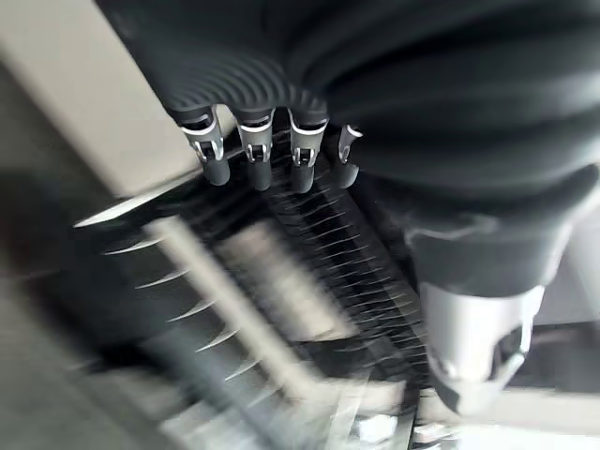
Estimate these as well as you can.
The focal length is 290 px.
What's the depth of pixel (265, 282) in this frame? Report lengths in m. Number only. 0.557
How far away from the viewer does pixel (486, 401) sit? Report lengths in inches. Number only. 3.3
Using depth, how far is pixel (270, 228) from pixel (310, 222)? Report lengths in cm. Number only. 7.4
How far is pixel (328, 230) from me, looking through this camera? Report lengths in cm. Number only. 43.9
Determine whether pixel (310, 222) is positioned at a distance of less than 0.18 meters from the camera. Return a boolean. false
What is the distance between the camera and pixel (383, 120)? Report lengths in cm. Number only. 5.7
